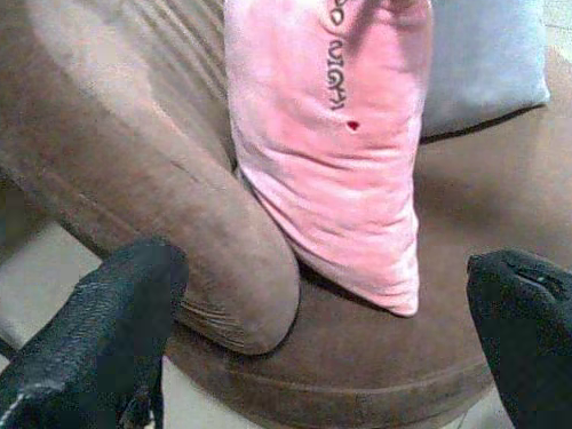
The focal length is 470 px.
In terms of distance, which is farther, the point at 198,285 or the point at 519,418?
the point at 198,285

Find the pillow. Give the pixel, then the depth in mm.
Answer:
(332,137), 407 mm

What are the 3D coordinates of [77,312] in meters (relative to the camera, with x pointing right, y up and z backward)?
(-0.030, -0.014, -0.067)

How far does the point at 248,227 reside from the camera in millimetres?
420

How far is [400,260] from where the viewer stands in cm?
47.0

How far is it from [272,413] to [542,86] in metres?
0.544

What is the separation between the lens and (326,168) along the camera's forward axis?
0.426 m

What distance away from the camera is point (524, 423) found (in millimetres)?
77

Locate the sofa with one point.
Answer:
(87,137)

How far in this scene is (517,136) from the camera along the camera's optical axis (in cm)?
63.3

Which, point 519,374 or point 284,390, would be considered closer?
point 519,374

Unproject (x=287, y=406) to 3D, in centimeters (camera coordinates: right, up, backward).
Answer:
(0.3, -21.3, -51.2)

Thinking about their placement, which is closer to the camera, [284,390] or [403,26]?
[403,26]

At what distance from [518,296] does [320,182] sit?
1.167 feet

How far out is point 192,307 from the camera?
0.403 metres

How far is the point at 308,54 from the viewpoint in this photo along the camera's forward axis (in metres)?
0.379

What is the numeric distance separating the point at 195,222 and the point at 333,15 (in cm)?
19.4

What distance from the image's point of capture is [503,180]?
0.590 m

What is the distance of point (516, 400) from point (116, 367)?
0.066 metres
